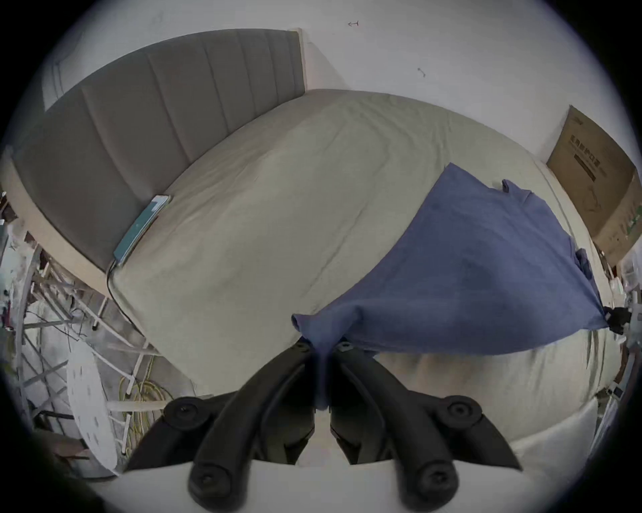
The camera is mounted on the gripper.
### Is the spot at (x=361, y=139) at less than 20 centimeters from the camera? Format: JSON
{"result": false}

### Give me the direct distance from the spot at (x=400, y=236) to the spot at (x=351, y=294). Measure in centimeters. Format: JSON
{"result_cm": 9.5}

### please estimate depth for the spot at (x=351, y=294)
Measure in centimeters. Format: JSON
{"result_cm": 17.5}

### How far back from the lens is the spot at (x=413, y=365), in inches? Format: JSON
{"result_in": 5.2}

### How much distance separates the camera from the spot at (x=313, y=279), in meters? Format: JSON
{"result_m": 0.188}

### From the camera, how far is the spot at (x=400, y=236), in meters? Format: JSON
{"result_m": 0.211}

